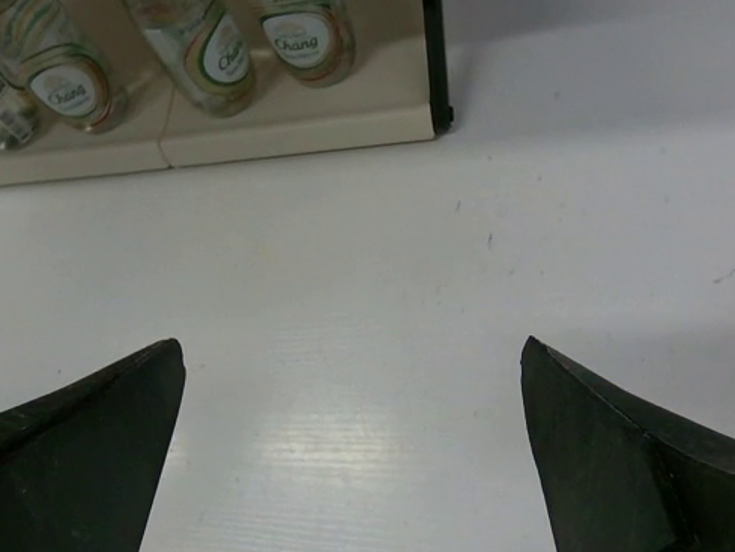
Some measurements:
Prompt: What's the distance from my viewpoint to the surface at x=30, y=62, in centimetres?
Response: about 44.4 cm

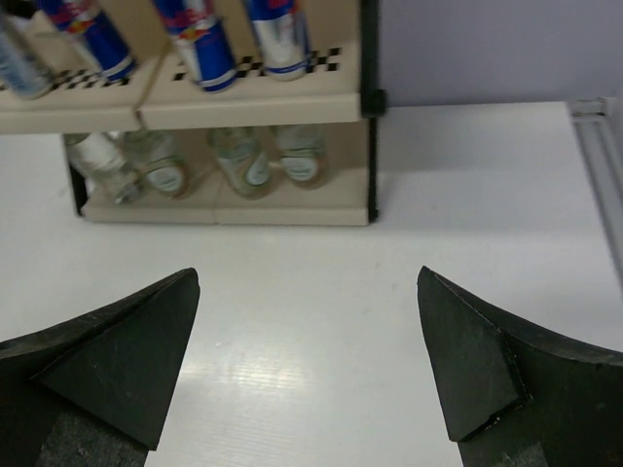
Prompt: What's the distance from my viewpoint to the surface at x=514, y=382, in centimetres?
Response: about 7.3 cm

